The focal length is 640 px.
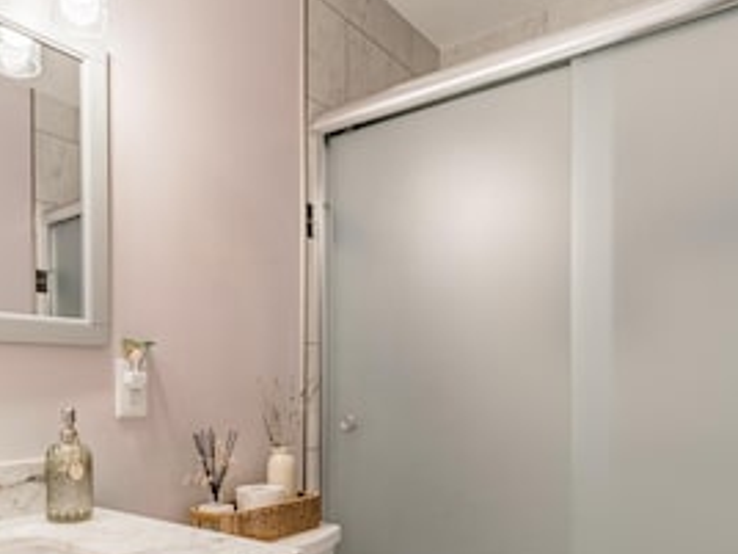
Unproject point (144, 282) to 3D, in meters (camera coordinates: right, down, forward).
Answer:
(-0.47, 0.02, 1.27)

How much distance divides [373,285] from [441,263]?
0.20 metres

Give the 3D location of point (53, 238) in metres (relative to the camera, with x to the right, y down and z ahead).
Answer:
(-0.57, -0.06, 1.09)

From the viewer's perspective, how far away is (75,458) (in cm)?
96

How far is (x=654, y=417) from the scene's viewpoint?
1.38 m

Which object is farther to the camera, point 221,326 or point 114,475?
point 221,326

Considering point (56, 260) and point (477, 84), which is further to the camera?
point (477, 84)

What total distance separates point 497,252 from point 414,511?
0.68 m

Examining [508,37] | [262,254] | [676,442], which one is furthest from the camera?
[508,37]

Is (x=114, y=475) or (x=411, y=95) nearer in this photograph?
(x=114, y=475)

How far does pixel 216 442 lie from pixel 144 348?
29cm

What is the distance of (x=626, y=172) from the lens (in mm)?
1490

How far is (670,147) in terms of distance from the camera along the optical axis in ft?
4.79

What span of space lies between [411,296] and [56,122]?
93cm

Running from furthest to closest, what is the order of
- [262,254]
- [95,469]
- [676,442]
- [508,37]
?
[508,37] > [262,254] > [676,442] > [95,469]

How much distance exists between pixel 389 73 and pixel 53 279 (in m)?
1.45

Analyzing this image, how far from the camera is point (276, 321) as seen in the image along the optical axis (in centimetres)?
163

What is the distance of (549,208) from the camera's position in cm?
157

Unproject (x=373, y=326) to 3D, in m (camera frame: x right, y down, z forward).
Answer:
(-0.01, 0.15, 1.74)

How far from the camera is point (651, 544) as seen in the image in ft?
4.36

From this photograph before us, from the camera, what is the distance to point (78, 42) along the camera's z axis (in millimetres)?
1201

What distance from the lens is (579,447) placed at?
4.70 feet

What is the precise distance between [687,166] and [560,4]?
1.12 metres
